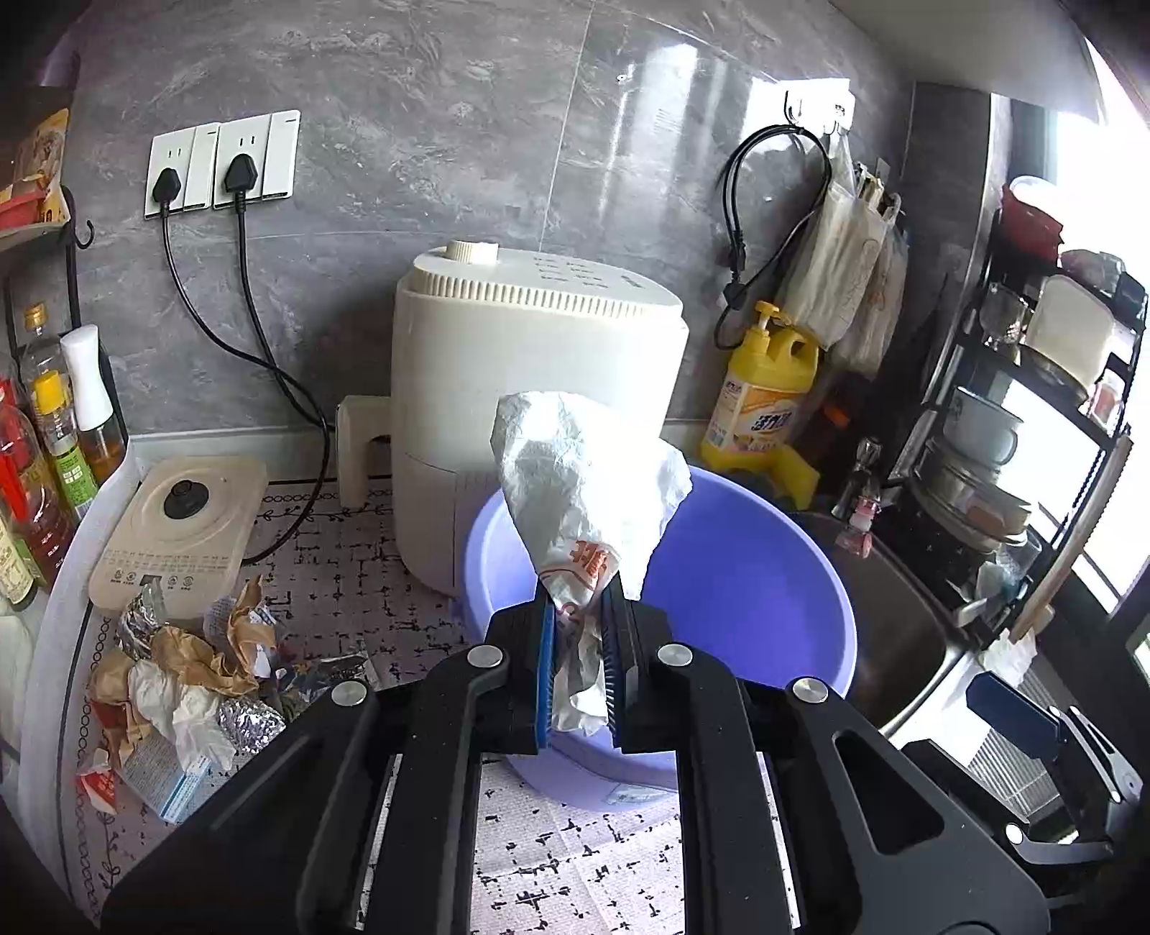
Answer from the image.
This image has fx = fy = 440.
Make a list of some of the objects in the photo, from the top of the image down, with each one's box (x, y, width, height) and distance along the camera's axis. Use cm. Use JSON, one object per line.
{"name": "white plastic bag", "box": [780, 133, 118, 215], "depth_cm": 48.5}
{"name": "white plastic bag", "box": [832, 229, 76, 151], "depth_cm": 54.5}
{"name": "white air fryer", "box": [390, 242, 298, 354], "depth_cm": 22.5}
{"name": "yellow detergent bottle", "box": [700, 301, 119, 172], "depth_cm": 52.6}
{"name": "purple plastic basin", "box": [463, 468, 394, 343], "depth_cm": 26.9}
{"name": "stainless steel sink", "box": [793, 513, 172, 223], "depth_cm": 43.6}
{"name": "crumpled brown paper", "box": [226, 576, 50, 101], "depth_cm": 19.2}
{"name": "crumpled aluminum foil", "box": [274, 653, 108, 69], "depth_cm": 22.3}
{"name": "crumpled aluminum foil", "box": [217, 695, 68, 60], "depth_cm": 17.7}

